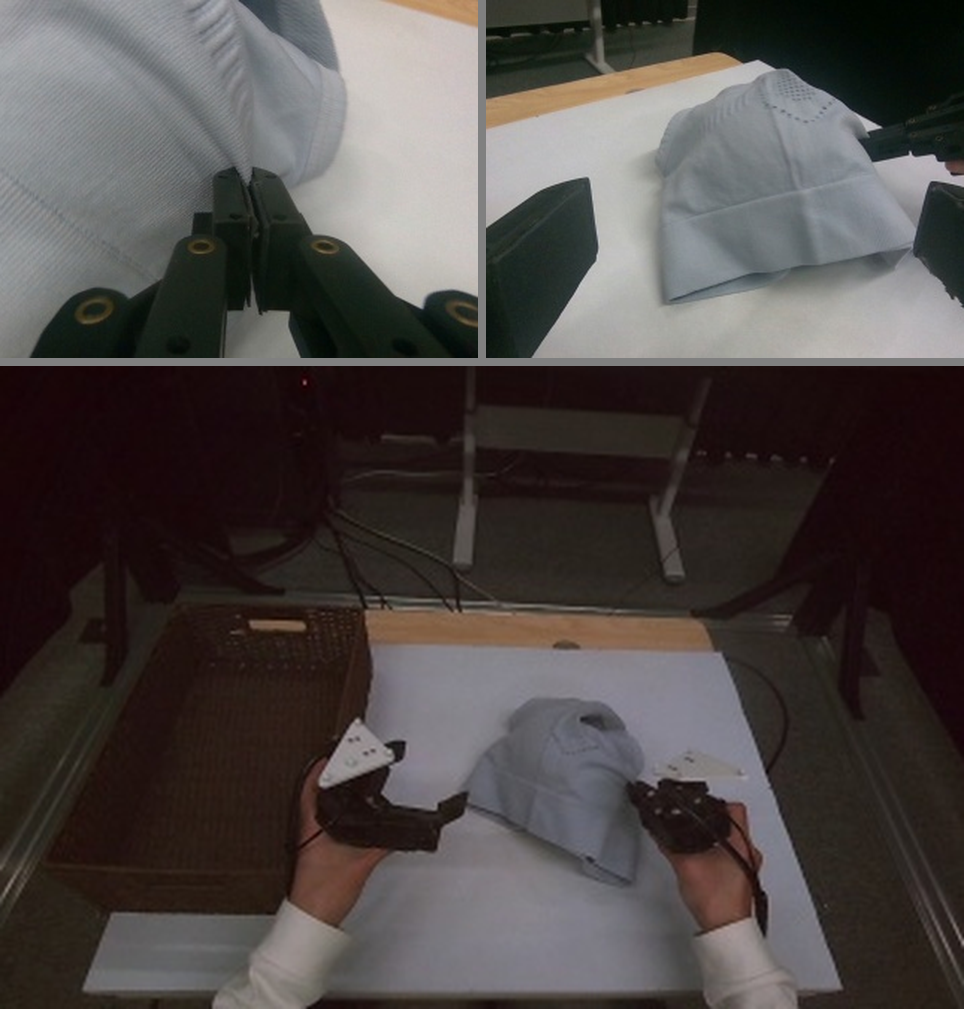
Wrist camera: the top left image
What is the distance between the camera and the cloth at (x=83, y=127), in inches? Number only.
3.4
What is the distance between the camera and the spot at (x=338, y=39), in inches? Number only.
10.9
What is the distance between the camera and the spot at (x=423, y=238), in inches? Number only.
7.5
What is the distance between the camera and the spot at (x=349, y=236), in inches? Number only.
7.3
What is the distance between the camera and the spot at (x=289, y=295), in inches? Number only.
3.2
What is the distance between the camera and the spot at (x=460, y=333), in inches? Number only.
2.1
